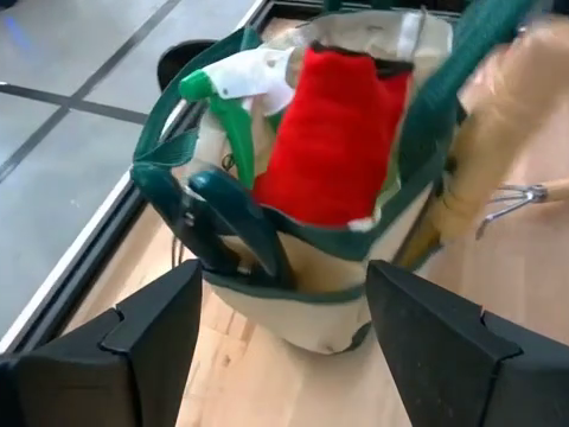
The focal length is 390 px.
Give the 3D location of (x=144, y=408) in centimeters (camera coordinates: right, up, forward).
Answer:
(-2.4, -3.3, 6.3)

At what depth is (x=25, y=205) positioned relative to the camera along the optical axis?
4.782 ft

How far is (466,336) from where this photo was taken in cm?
6.7

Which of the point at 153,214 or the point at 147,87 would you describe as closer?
the point at 153,214

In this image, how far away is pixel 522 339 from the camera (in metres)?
0.066

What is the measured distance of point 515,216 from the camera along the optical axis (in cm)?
33.7

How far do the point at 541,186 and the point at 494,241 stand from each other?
60mm

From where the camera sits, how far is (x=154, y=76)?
1.927m

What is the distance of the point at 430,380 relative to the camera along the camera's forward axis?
7.8 centimetres

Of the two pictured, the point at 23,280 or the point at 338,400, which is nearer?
the point at 338,400

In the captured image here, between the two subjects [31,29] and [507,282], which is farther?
[31,29]

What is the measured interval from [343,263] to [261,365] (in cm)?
13.7

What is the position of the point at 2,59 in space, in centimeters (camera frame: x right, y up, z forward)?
(-164.7, 90.1, 209.3)

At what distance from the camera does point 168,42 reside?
6.925 feet

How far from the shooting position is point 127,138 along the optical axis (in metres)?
1.664

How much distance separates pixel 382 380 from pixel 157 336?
23.0 cm

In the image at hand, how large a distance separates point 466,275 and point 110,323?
0.294 metres

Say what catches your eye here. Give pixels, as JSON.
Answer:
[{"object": "bag", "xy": [309, 314]}, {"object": "green sprayer", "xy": [223, 88]}]
